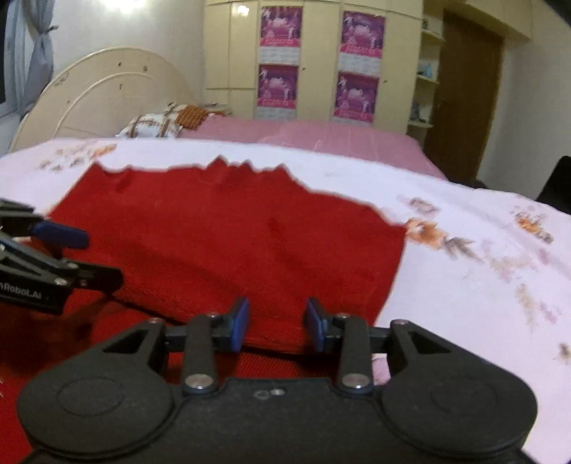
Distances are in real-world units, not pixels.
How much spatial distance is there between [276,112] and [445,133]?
1.947m

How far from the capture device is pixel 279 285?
6.50 inches

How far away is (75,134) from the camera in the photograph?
1.073 meters

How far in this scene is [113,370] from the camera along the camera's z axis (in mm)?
54

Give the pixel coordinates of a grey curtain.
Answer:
(36, 60)

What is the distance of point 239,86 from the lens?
2.288 m

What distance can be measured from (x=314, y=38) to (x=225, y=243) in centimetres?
251.6

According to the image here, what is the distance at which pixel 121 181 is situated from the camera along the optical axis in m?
0.305

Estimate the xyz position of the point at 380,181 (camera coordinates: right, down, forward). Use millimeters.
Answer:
(146, -89, 357)

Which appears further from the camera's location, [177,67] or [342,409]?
[177,67]

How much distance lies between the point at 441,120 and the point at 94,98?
3243 mm

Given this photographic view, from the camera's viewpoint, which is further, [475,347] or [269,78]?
[269,78]

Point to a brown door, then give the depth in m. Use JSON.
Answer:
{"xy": [464, 96], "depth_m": 2.096}

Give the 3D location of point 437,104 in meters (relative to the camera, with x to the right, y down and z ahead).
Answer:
(1.763, -1.548, 2.267)

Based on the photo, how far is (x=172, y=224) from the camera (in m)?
0.233

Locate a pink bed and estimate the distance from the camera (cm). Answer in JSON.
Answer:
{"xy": [321, 137], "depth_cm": 136.4}

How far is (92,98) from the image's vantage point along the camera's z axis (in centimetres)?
110.4

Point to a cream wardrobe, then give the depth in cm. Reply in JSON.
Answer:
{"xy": [317, 53], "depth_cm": 195.8}

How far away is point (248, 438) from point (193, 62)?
281.0cm

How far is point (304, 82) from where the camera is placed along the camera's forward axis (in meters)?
2.161

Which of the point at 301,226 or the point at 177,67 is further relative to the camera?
the point at 177,67

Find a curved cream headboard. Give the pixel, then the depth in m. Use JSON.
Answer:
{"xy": [96, 96], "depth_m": 1.120}
